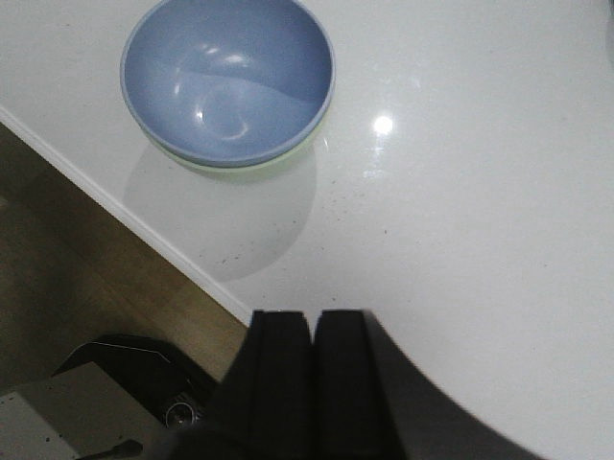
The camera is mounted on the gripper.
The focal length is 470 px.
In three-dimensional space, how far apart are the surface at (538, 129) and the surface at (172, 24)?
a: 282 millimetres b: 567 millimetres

a

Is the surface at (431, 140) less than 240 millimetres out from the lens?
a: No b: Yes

a

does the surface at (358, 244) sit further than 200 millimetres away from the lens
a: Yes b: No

a

